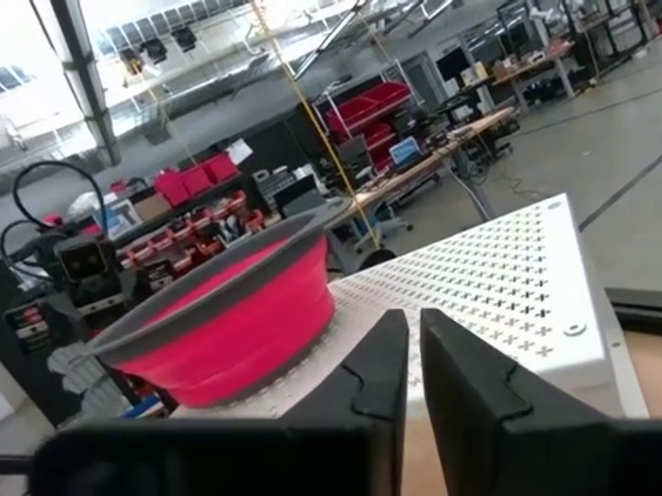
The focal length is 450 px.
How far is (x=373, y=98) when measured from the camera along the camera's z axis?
4.958 meters

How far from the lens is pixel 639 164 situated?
9.317ft

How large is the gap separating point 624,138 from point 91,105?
4.575 meters

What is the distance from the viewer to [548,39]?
532.9 cm

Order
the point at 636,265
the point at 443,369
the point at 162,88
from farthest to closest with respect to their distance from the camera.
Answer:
the point at 162,88
the point at 636,265
the point at 443,369

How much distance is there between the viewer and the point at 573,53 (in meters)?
5.395

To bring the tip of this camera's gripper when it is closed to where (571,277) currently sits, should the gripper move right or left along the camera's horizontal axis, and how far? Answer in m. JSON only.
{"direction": "right", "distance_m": 0.109}

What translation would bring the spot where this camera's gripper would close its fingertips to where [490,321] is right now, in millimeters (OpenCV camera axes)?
(67, 21, 126)

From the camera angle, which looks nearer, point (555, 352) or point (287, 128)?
point (555, 352)

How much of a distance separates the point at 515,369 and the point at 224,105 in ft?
16.976

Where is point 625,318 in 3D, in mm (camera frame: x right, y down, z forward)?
(260, 63, 370)

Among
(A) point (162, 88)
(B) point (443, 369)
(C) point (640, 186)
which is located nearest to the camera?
(B) point (443, 369)

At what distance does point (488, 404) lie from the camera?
5.9cm

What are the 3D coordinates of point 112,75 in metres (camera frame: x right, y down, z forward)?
(-2.048, -1.632, 4.344)

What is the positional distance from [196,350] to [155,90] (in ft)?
15.761

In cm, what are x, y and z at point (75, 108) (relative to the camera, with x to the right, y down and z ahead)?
(-225.5, -124.1, 410.9)

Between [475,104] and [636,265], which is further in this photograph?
[475,104]

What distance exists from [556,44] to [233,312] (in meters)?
6.402

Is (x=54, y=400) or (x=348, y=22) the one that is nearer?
(x=54, y=400)

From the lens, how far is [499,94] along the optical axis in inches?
219.08

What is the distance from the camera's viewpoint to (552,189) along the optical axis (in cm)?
329.9

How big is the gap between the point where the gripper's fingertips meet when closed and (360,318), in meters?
0.232

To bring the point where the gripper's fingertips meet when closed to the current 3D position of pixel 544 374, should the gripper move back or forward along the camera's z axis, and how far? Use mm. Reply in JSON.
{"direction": "forward", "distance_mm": 70}

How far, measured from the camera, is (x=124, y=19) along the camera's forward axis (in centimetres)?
396.1

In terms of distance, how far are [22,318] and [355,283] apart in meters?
0.379

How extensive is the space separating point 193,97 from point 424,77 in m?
2.606

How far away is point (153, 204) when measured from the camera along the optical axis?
235.5 centimetres
